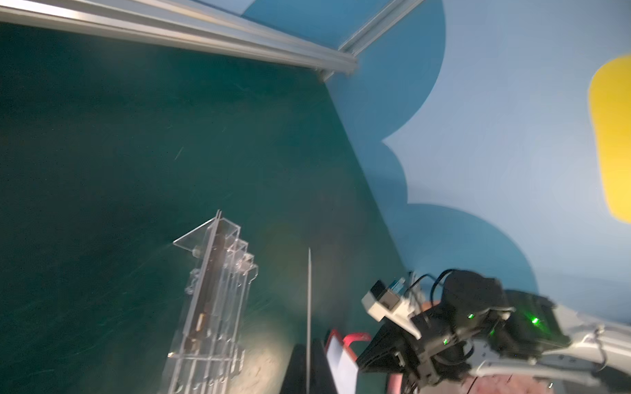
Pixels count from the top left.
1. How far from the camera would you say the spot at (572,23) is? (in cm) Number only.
49.3
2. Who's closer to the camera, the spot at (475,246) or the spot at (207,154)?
spot at (207,154)
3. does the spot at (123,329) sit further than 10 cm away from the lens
yes
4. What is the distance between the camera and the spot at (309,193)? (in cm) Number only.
44.5
